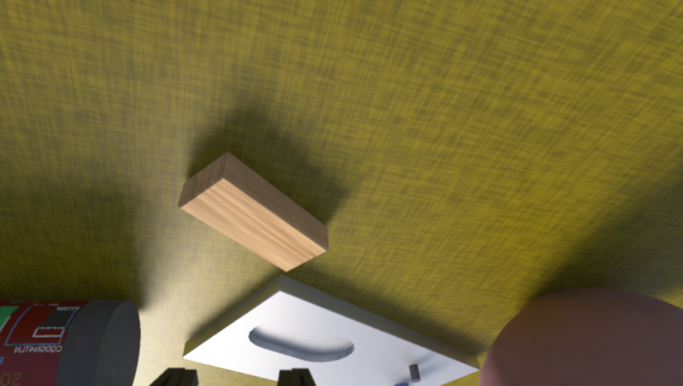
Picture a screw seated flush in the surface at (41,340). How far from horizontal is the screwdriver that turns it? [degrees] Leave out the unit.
7
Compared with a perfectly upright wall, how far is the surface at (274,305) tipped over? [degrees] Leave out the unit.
90
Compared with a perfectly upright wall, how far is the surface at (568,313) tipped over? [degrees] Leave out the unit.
36
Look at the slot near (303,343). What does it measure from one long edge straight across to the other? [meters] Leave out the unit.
0.037
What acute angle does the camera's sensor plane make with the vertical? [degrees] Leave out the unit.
44
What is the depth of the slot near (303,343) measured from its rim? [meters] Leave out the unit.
0.005
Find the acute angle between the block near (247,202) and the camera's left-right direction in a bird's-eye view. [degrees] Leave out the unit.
53
